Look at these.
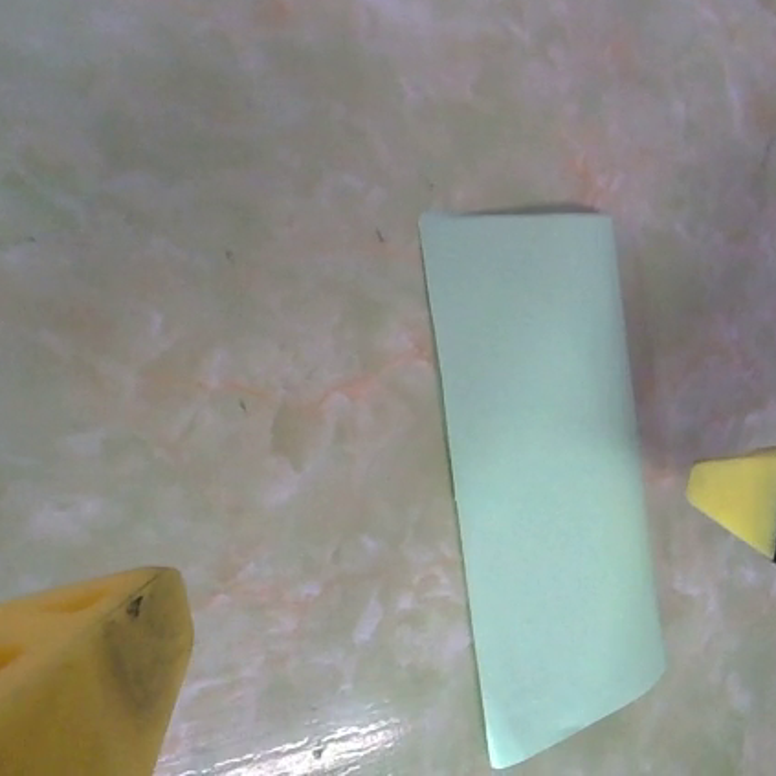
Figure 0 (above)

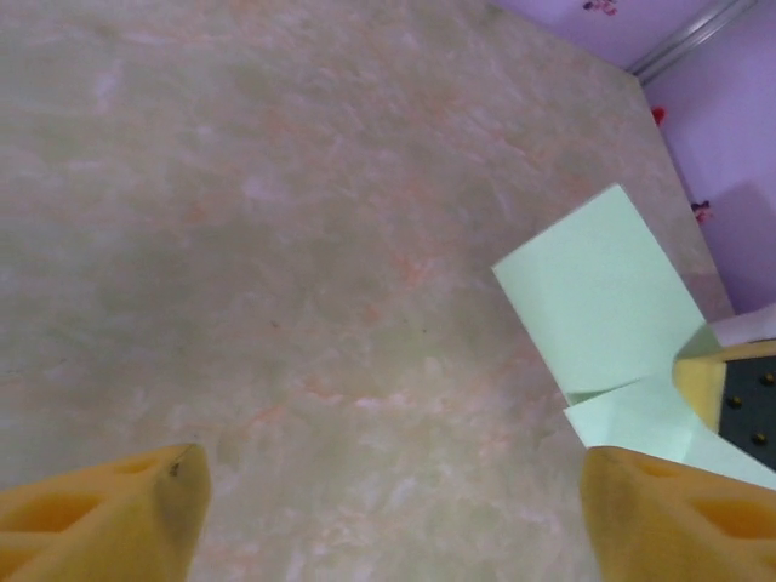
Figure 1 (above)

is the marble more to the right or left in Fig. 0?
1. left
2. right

1

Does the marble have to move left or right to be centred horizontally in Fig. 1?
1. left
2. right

2

